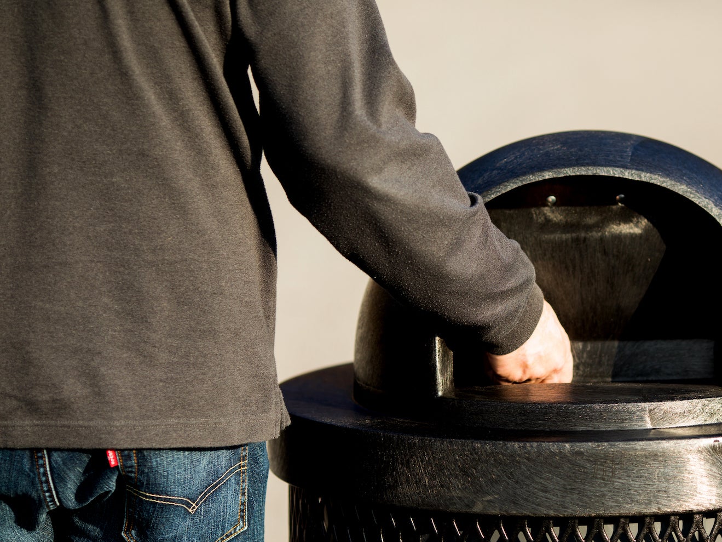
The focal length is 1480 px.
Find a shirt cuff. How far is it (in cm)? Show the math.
Location: (519, 325)
Edges: (496, 355), (543, 293)
Size in the image = √((543 - 496)² + (355 - 293)²) = 78 px
Real size ≈ 7.8 cm
Depth = focal length × real size / size in the image = 1480 × 7.8 / 78 = 148.0 cm
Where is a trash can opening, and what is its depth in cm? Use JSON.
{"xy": [630, 278], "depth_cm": 168.8}
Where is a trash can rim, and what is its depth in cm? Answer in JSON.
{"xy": [598, 457], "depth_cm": 138.8}
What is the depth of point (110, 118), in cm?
130.6
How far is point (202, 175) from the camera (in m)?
1.332
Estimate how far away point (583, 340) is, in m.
1.742
